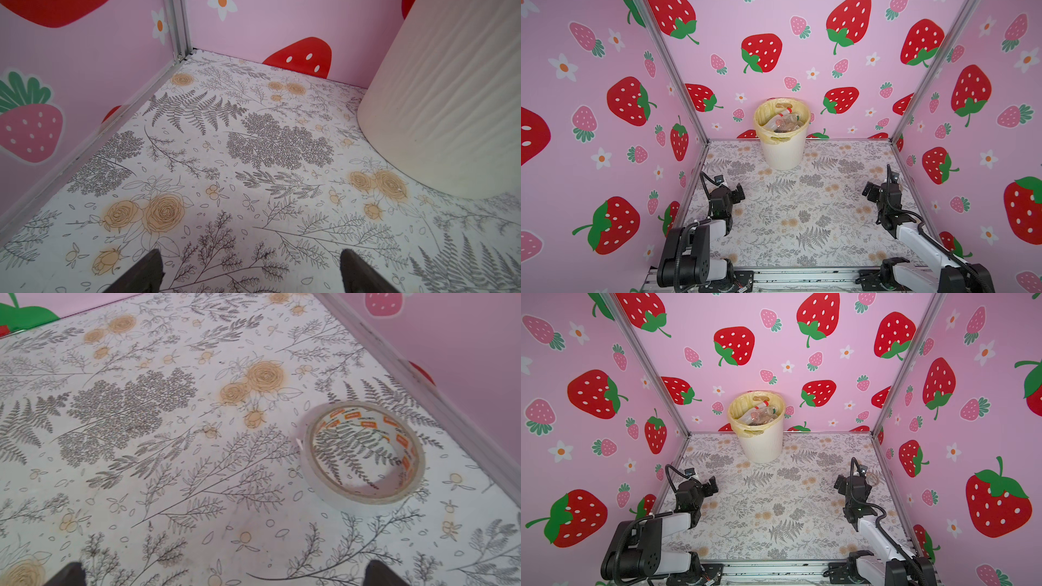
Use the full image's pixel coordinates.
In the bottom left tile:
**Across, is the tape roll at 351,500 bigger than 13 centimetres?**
No.

